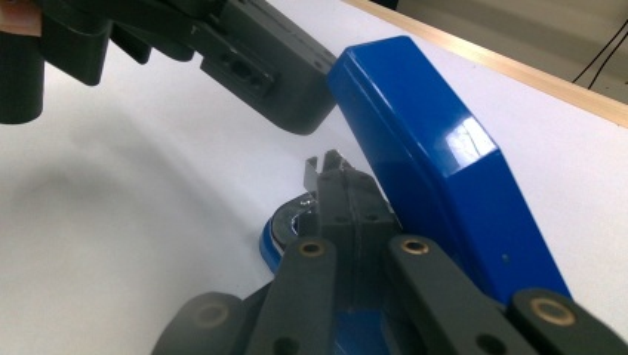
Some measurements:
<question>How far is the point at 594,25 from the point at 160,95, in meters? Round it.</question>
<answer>Straight line: 1.31 m.</answer>
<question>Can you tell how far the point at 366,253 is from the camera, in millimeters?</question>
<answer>I'd say 71 mm.</answer>
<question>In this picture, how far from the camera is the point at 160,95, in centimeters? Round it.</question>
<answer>The depth is 22 cm.</answer>
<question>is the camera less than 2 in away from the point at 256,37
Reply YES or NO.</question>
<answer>NO</answer>
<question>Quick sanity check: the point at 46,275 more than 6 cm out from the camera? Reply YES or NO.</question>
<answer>YES</answer>
